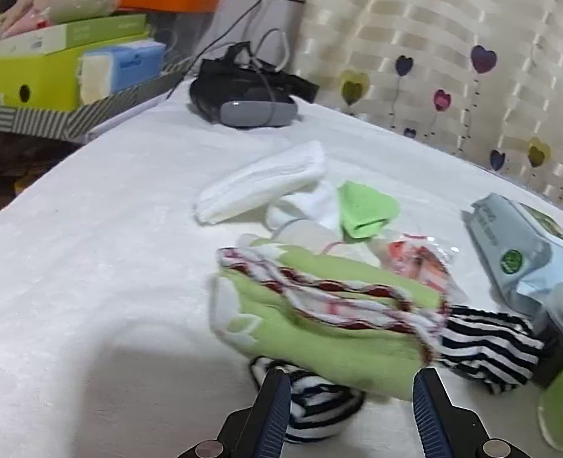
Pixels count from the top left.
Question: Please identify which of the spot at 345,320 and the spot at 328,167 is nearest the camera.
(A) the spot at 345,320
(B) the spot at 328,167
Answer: A

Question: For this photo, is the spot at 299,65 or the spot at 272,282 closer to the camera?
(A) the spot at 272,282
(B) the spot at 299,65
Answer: A

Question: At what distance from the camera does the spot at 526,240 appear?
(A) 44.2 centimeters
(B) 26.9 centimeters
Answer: B

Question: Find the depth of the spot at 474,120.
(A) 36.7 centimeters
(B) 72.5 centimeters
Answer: B

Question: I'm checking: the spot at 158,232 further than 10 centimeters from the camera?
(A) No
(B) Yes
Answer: B

